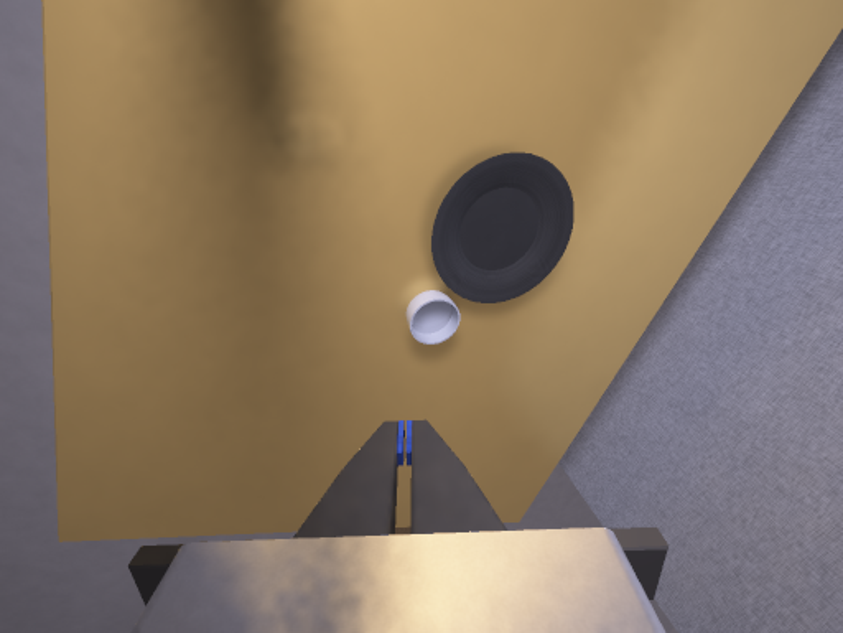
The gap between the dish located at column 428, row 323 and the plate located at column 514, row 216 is 0.9 cm.
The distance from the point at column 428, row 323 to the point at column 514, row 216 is 15.0 cm.
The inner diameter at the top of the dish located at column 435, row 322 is 5.4 cm.
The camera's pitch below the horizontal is 56°.
